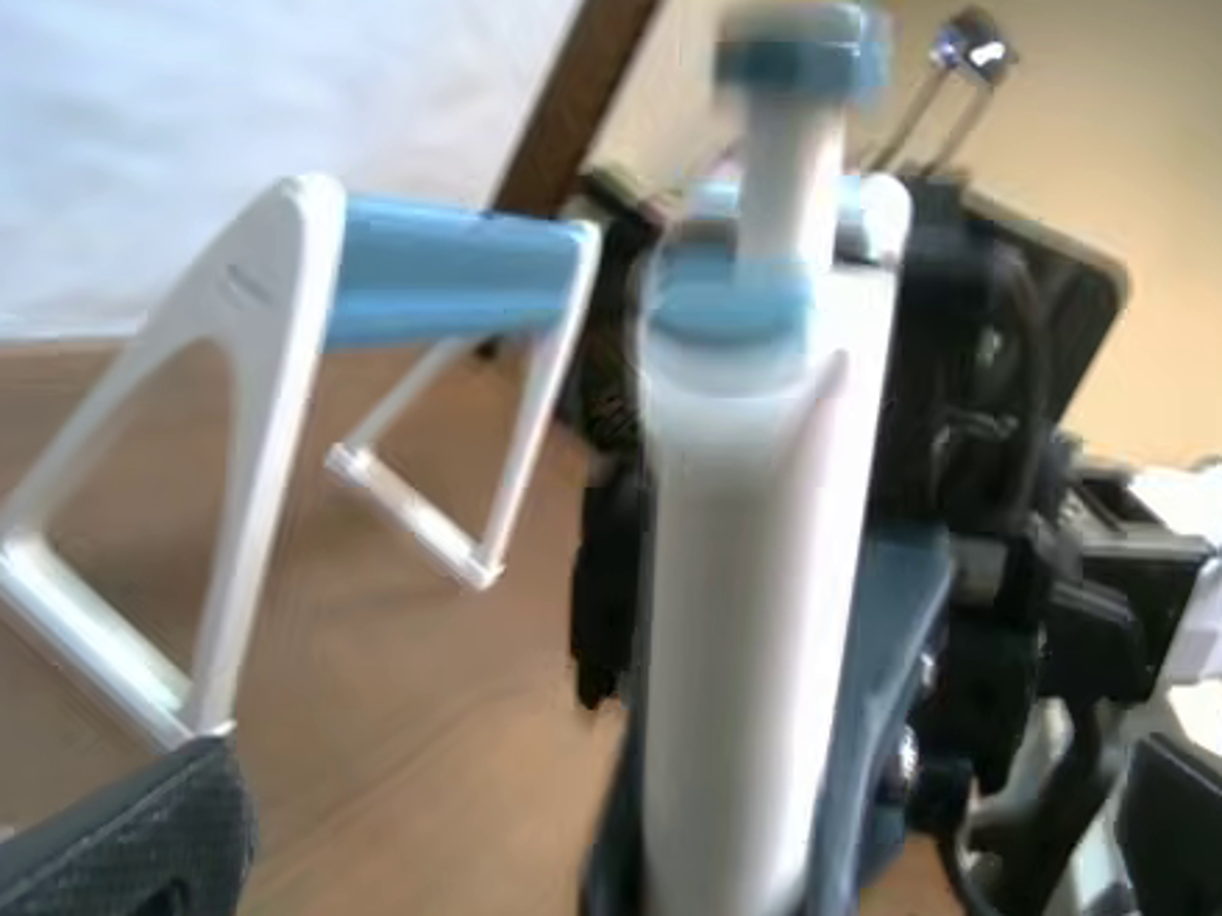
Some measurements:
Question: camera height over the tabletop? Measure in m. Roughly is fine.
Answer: approximately 0.39 m

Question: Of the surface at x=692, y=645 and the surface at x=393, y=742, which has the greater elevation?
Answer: the surface at x=692, y=645

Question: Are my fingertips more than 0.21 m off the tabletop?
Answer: yes

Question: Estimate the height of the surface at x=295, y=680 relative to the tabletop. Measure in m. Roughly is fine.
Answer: approximately 0.00 m

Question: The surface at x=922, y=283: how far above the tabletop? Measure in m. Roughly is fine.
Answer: approximately 0.39 m

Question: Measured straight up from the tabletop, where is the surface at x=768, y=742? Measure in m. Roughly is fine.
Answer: approximately 0.34 m

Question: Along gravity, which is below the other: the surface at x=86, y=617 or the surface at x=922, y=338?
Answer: the surface at x=86, y=617

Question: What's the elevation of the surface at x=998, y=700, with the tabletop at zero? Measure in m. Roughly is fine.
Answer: approximately 0.33 m

